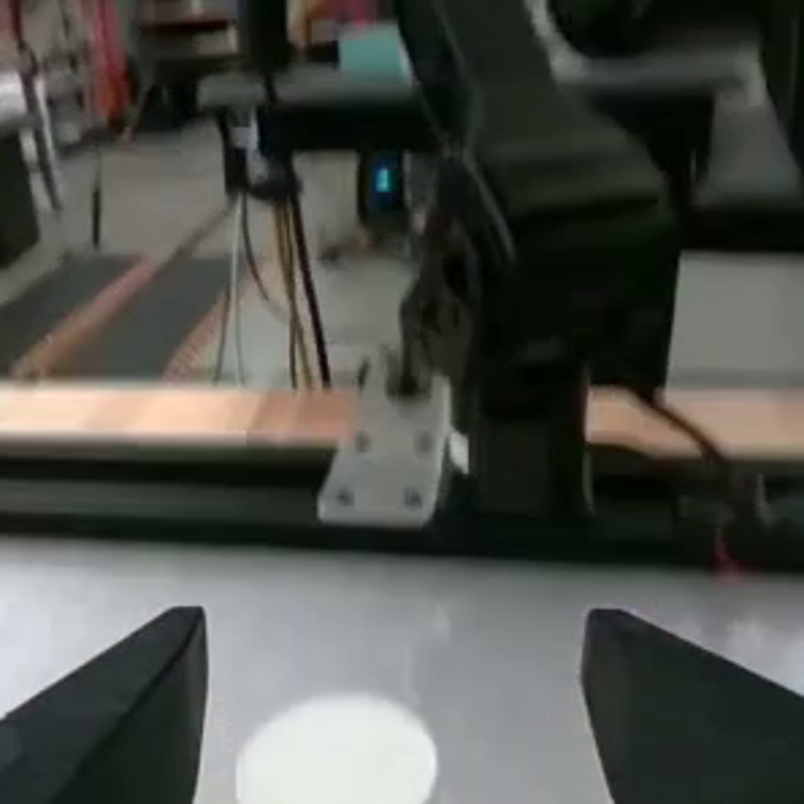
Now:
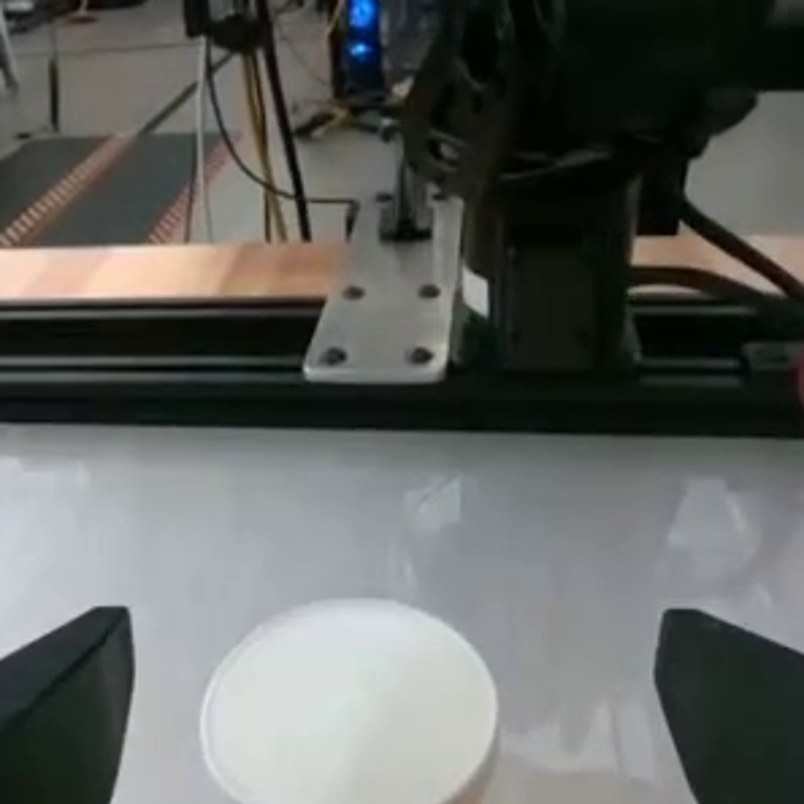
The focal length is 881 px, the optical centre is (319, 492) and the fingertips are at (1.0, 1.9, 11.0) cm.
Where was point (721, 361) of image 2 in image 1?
[662, 509]
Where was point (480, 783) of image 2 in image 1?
out of view
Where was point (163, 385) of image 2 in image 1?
[200, 515]
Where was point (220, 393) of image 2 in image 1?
[247, 522]
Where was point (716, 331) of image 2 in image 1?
[658, 485]
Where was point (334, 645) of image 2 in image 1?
[333, 724]
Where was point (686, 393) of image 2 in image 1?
[629, 537]
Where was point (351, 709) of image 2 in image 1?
[340, 769]
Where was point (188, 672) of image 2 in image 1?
[221, 748]
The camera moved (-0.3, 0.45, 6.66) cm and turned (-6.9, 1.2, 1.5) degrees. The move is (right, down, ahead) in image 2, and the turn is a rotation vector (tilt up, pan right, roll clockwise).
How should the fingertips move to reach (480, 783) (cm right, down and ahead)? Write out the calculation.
Match in image 1: out of view, so can't triangulate
Estimated depth ≈ 12.4 cm
Right of the camera = (x - centre x) · depth / focal length = (480 - 319) · 12.4 / 881 = 2.3 cm
Down from the camera = (y - centre y) · depth / focal length = (783 - 492) · 12.4 / 881 = 4.1 cm
Offset = (right, down, depth) - fingertips = (2.3, 4.1, 12.4) - (1.0, 1.9, 11.0) = (1.3, 2.2, 1.4) cm
Would the fingertips close on that exact spot? no
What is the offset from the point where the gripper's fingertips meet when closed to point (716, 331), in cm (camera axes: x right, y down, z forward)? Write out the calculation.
Match in image 1: (658, 485)
Lens distortion: small
With the camera's turn undone = (658, 485) rotated by (6.9, -1.2, -1.5) degrees = (638, 370)
Shift in x = 638 - 716 = -78 px
Pixels from centre = 638 - 319 = 319 px
Depth = (focal length · move right - pixels from centre · move ahead) / shift = (881 · (-0.3) - 319 · 6.66) / (-78) = (-264.3 - 2124.54) / (-78) = -2388.84 / (-78) = 30.6 cm
Right of the camera = (x - centre x) · depth / focal length = (716 - 319) · 30.6 / 881 = 13.8 cm
Down from the camera = (y - centre y) · depth / focal length = (331 - 492) · 30.6 / 881 = -5.6 cm
Offset = (right, down, depth) - fingertips = (13.8, -5.6, 30.6) - (1.0, 1.9, 11.0) = (12.8, -7.5, 19.6) cm
Would the fingertips close on that exact spot? no
